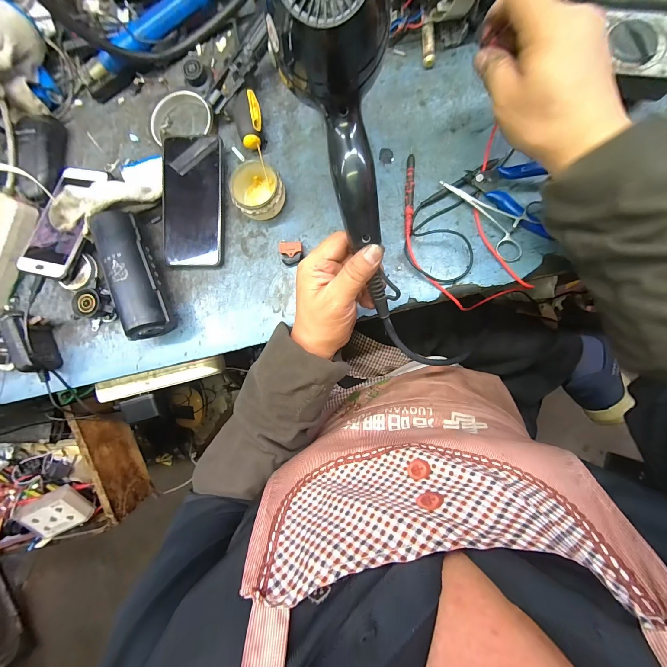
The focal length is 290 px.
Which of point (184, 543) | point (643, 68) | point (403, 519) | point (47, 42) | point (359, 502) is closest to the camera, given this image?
point (403, 519)

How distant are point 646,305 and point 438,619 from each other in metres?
0.281

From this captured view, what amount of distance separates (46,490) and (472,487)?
73.1 cm

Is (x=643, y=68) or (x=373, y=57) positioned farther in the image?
(x=643, y=68)

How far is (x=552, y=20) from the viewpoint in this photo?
208 millimetres

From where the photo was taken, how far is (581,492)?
209 millimetres

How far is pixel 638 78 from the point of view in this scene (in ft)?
0.983

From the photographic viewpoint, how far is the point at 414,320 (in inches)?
17.99

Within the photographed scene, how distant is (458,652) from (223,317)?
1.149ft

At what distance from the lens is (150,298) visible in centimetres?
33.7

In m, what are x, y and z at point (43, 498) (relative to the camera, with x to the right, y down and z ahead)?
(-0.519, 0.294, 0.516)

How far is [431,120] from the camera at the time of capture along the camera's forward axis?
0.358m

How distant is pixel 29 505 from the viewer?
0.506 metres

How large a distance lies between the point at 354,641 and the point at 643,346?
31.6 centimetres

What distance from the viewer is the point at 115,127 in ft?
1.325

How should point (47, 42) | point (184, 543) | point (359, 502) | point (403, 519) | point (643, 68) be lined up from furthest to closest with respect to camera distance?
point (47, 42)
point (643, 68)
point (184, 543)
point (359, 502)
point (403, 519)

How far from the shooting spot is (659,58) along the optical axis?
297 millimetres

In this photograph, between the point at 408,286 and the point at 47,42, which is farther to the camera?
the point at 47,42

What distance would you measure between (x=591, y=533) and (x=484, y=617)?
8.9cm

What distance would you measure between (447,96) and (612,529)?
453 millimetres

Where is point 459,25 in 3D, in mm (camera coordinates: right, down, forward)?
(155, -378, 354)

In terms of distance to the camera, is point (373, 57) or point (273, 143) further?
point (273, 143)

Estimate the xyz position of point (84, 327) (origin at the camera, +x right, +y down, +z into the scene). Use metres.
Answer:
(-0.332, -0.008, 0.386)
